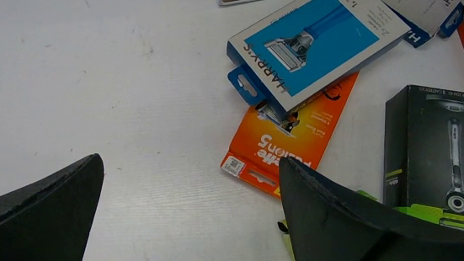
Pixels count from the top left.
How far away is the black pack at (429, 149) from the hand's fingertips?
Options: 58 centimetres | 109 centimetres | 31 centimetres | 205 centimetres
31 centimetres

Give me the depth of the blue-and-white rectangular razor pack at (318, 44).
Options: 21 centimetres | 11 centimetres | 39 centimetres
39 centimetres

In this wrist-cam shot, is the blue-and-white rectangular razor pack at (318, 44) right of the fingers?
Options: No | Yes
Yes

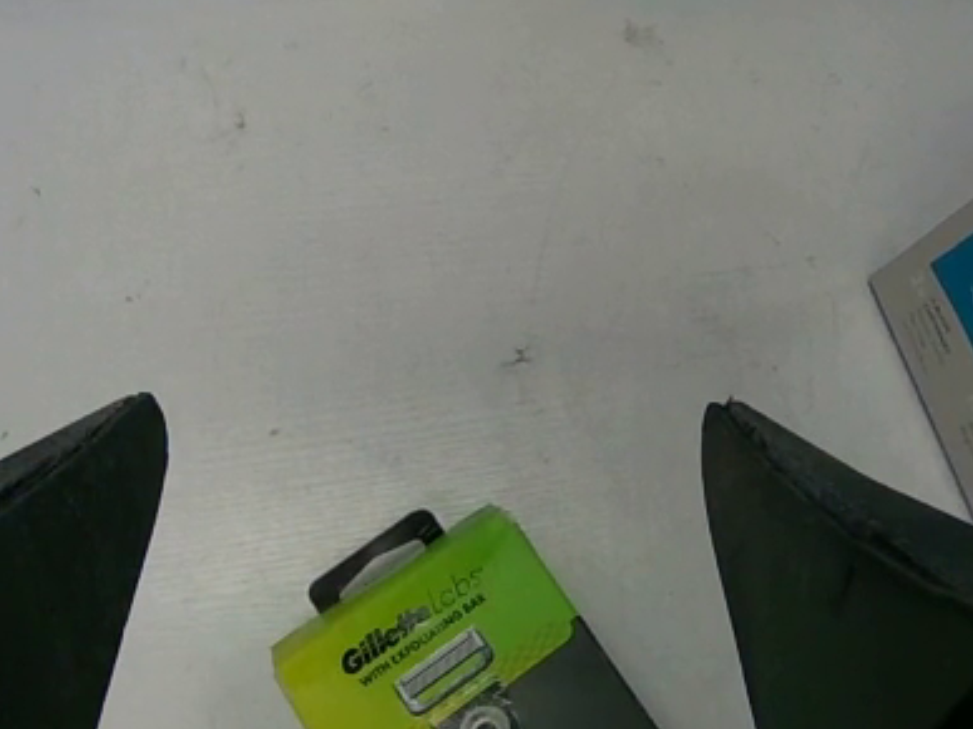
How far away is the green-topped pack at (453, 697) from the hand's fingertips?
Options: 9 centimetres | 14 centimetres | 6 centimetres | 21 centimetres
21 centimetres

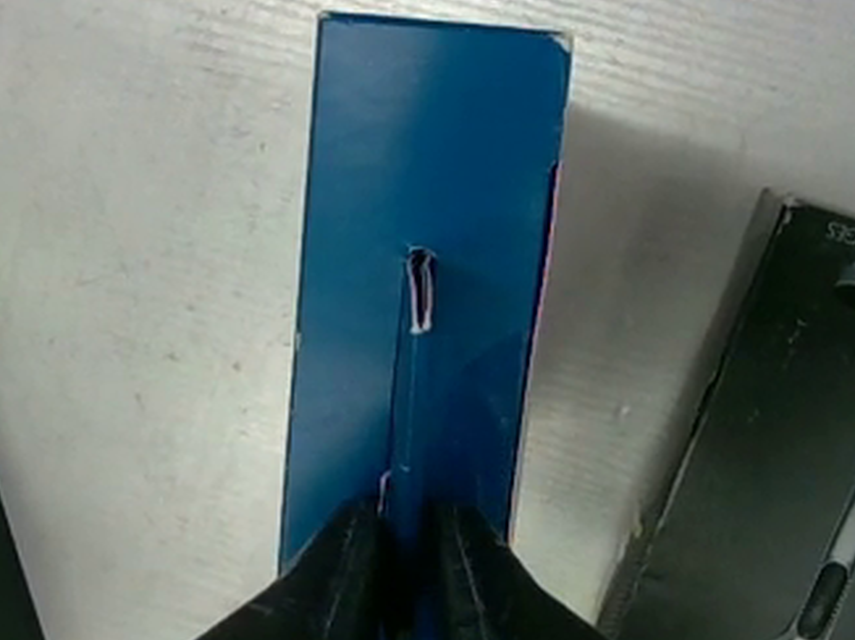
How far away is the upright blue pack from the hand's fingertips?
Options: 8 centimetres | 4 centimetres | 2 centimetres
4 centimetres

